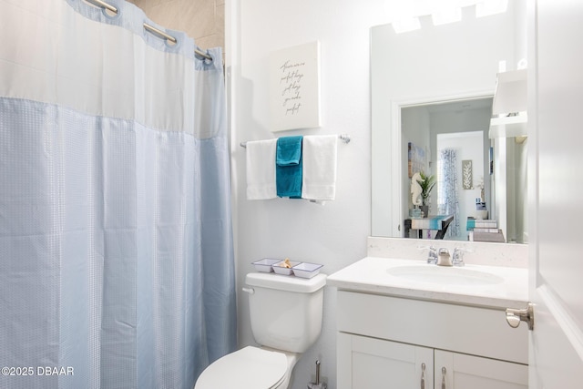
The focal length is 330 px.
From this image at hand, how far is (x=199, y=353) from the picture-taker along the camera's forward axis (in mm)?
1829

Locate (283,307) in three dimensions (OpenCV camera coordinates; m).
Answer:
(-0.04, 0.57, 1.65)

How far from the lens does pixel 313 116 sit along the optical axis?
1832 mm

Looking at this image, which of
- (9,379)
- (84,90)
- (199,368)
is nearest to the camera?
(9,379)

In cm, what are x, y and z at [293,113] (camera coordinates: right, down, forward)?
(1, -46, 188)

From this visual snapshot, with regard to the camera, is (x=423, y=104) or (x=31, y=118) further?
(x=423, y=104)

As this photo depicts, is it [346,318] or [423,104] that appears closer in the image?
[346,318]

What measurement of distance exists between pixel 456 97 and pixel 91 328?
1.86 meters

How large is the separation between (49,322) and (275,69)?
5.23 ft

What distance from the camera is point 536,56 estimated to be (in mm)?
677

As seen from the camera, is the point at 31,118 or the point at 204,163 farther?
the point at 204,163

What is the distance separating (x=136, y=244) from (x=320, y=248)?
0.95 metres

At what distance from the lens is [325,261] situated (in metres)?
1.84

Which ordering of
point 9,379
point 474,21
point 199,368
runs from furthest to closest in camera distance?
point 199,368, point 474,21, point 9,379

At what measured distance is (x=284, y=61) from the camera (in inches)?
74.9

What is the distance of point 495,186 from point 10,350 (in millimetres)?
1960

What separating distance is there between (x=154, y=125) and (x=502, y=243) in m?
1.69

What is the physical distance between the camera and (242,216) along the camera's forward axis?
2072 mm

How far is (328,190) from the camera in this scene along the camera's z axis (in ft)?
5.57

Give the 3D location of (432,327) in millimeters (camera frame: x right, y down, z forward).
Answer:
(473, 447, 1104)

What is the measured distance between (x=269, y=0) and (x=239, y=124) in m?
0.77

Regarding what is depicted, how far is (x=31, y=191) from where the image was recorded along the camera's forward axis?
109cm

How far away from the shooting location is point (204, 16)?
86.9 inches
